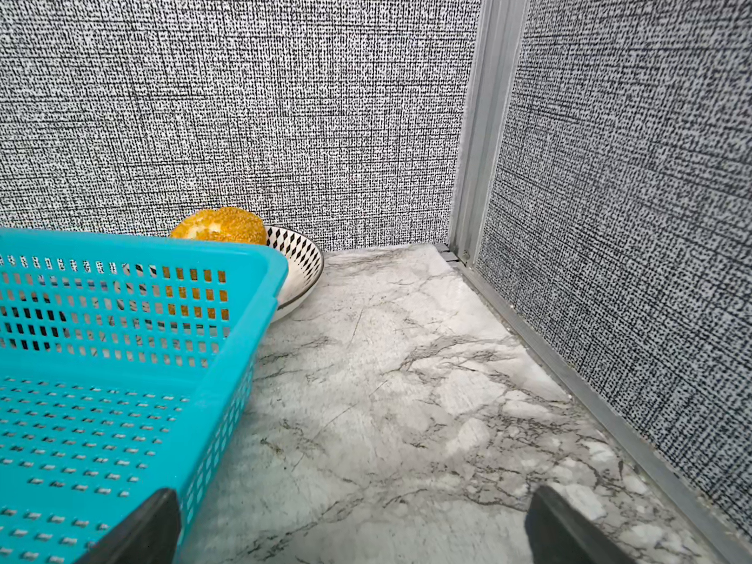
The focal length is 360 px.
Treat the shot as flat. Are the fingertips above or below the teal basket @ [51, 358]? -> below
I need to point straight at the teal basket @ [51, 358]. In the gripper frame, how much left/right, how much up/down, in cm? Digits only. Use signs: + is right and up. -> [-24.9, -8.0]
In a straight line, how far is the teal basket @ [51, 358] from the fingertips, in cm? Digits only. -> 31.8
